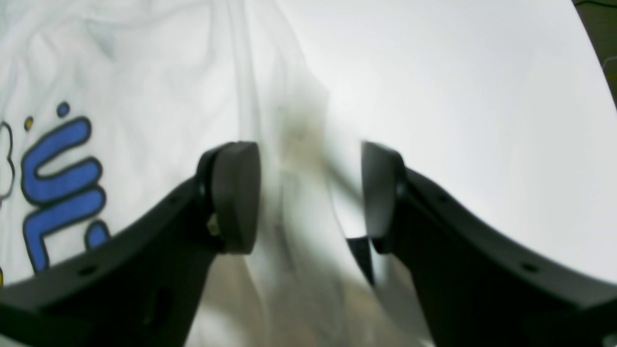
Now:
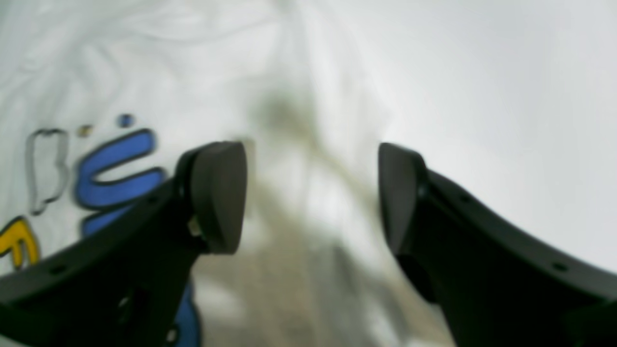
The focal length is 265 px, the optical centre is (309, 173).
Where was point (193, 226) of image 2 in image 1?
on the gripper
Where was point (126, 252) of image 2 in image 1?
on the gripper
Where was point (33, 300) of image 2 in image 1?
on the gripper
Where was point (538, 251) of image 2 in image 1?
on the gripper
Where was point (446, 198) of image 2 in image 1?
on the gripper
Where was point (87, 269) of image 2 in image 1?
on the gripper
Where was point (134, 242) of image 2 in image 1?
on the gripper
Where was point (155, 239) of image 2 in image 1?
on the gripper
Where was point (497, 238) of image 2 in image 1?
on the gripper
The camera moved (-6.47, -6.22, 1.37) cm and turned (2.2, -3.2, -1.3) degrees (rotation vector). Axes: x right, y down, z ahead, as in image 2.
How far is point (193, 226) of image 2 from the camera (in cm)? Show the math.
Match in image 1: it moves with the camera, so can't triangulate
Estimated depth ≈ 8.2 cm
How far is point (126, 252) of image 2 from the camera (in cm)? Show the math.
Match in image 1: it moves with the camera, so can't triangulate
Estimated depth ≈ 5.9 cm
